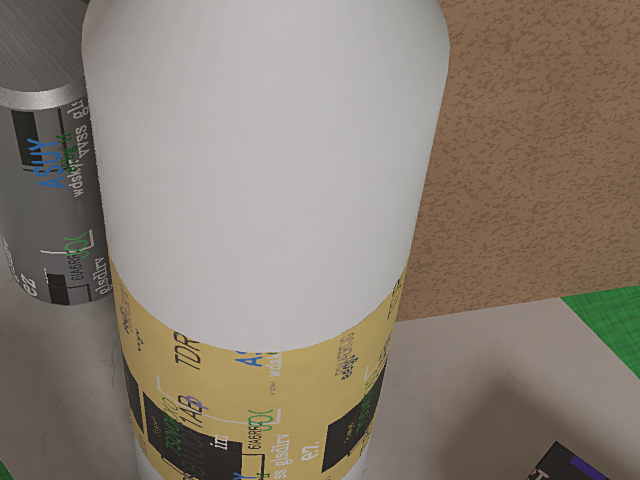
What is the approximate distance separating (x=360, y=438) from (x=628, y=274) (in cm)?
16.1

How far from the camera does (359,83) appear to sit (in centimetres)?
29.6

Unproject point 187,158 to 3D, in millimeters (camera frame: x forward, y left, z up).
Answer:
(301, 29, 18)

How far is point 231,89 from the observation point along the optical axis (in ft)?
0.953

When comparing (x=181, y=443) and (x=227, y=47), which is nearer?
(x=227, y=47)

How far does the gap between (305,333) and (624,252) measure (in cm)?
22.1

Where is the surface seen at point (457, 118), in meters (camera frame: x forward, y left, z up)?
(0.443, -0.045, 0.039)

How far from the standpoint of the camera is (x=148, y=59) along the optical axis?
0.297 metres

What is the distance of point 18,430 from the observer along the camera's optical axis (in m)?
0.517

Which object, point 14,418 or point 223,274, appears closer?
point 223,274

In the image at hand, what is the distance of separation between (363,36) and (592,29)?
0.484 ft

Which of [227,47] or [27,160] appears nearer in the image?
[227,47]

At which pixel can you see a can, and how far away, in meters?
[38,144], 0.453 meters

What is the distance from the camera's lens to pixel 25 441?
515 millimetres

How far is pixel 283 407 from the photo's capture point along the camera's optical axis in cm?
39.6

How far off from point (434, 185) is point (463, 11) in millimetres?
89

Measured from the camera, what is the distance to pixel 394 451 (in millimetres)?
521

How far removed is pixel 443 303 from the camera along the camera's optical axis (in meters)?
0.547
